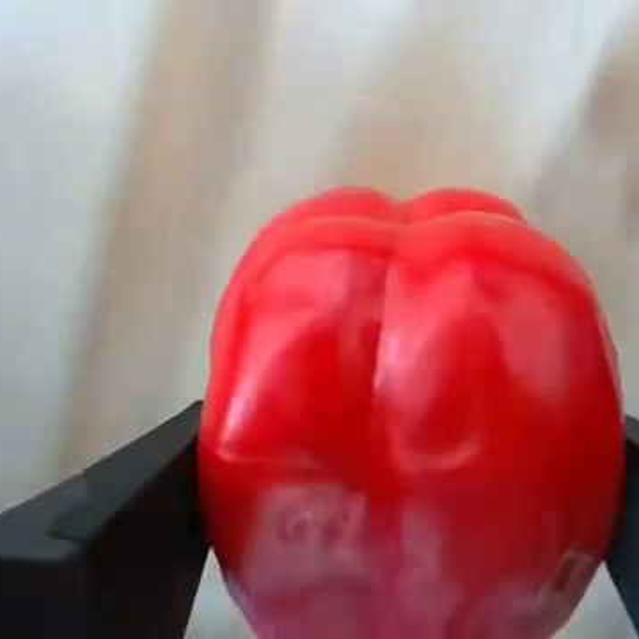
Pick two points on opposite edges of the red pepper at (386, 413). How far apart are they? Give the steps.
Real size ≈ 5.7 cm
Edges: (205, 413), (622, 413)
Size in the image = 622 - 205 = 417 px
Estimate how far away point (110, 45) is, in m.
0.125
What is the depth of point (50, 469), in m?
0.169
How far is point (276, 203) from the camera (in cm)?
13.5
